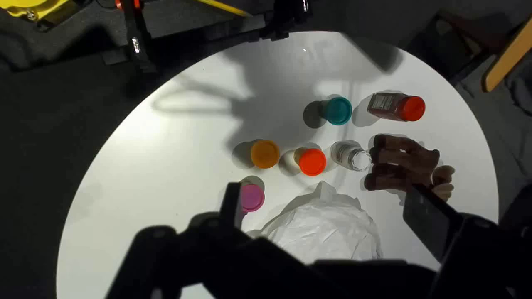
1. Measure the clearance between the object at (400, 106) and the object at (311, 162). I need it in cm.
13.5
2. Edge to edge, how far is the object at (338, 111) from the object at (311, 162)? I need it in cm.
5.2
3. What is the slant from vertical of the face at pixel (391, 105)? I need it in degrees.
2
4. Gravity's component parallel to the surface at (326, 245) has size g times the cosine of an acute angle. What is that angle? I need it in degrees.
88
